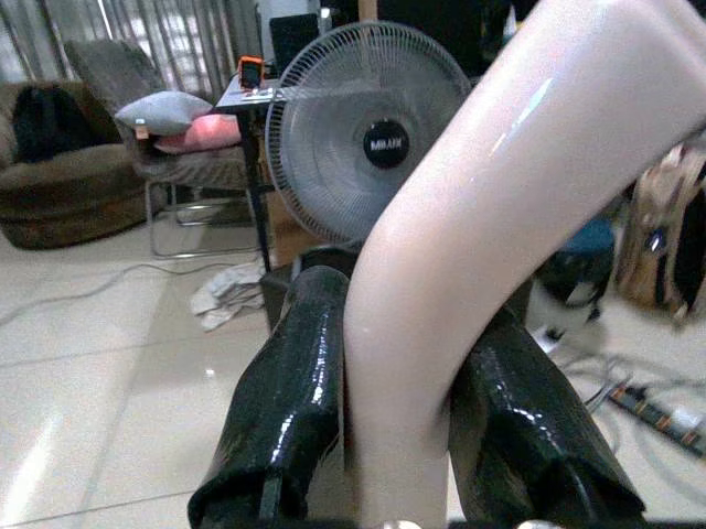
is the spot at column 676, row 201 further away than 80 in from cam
No.
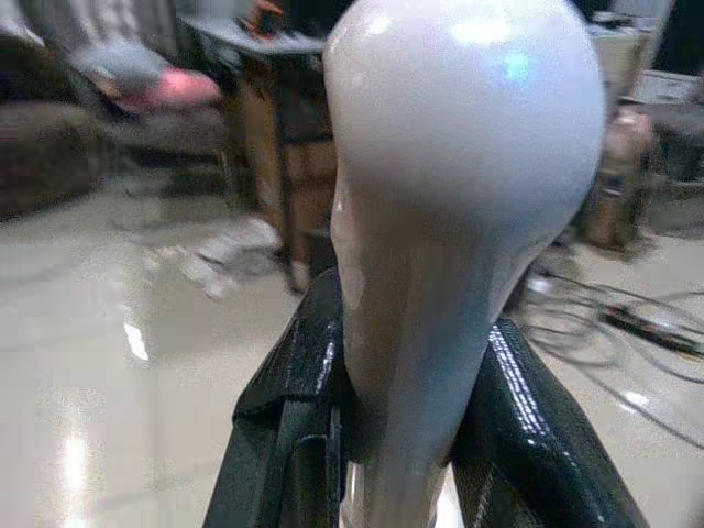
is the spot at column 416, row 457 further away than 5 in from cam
No.
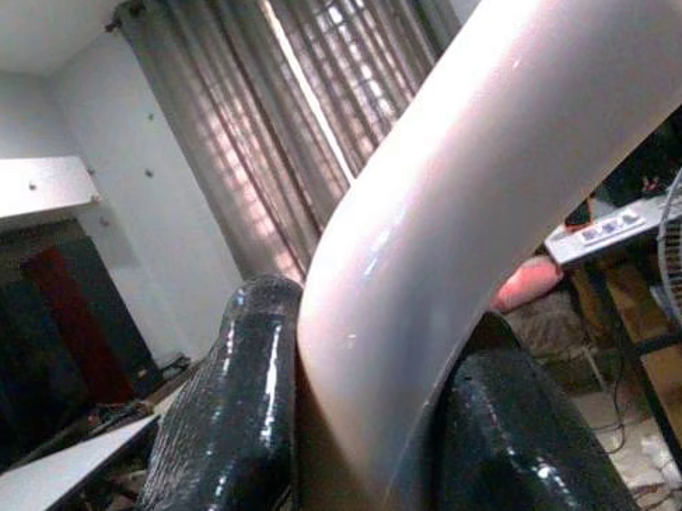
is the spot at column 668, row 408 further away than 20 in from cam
Yes.
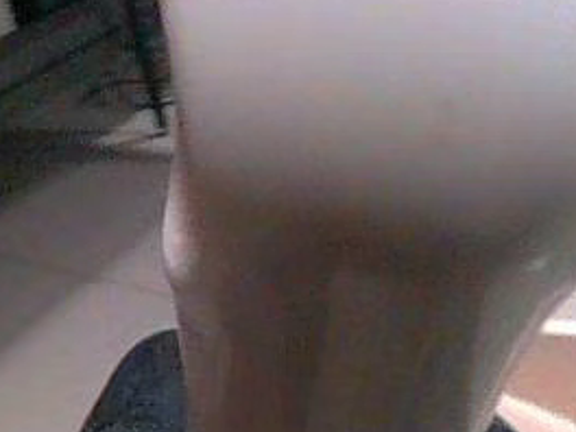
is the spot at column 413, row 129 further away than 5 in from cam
No.
